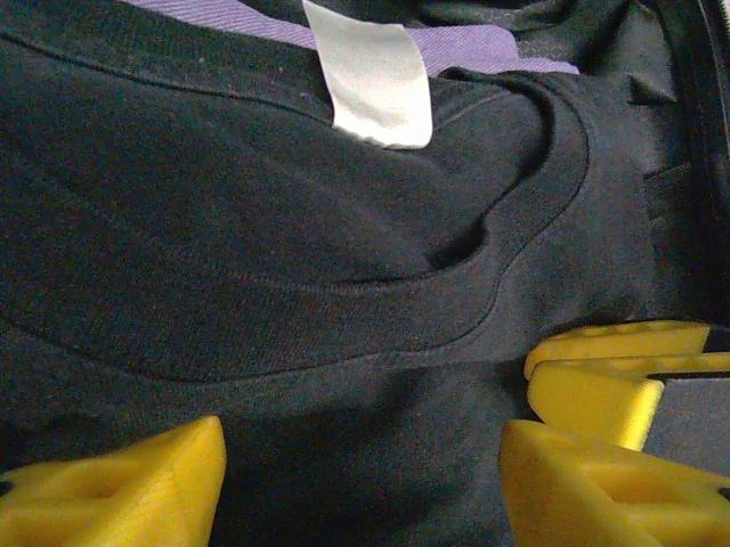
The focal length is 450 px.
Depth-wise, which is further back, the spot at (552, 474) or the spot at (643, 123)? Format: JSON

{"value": "spot at (643, 123)"}

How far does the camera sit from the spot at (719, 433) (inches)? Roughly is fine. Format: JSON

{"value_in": 4}

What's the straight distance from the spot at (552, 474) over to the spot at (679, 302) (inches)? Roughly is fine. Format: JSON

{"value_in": 8}

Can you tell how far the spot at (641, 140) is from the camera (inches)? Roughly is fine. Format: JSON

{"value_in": 9}

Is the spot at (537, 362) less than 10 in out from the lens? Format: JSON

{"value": true}

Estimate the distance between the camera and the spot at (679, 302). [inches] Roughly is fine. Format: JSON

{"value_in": 8}

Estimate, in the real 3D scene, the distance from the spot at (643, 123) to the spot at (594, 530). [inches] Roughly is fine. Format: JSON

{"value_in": 9}

